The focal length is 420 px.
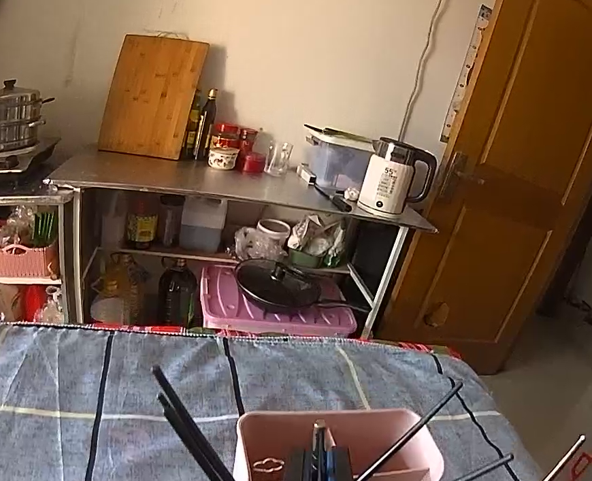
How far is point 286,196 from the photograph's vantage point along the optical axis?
50.14 inches

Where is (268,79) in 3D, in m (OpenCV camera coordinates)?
(-0.107, -0.615, 1.495)

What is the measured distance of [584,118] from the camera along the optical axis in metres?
1.383

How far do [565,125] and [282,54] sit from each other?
1113mm

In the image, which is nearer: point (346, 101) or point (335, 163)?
point (335, 163)

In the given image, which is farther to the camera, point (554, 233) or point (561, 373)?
point (561, 373)

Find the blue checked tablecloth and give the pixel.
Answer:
(20,473)

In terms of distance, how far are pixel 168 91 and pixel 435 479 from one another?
1.430 metres

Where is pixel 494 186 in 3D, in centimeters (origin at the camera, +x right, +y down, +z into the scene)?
(72.8, -23.6, 144.6)

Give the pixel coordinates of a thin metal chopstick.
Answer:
(318, 436)

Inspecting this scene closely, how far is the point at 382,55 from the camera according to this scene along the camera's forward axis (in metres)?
1.530

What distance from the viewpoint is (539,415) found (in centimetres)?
171.1

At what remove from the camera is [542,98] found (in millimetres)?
1322

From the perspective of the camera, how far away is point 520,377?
198.6 cm

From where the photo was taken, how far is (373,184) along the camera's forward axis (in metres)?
1.285

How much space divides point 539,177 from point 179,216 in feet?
4.557

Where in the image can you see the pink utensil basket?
[398, 426]

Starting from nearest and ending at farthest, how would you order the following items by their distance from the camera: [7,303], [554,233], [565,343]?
[7,303] < [554,233] < [565,343]

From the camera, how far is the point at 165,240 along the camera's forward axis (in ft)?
4.960

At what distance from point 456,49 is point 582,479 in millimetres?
1644
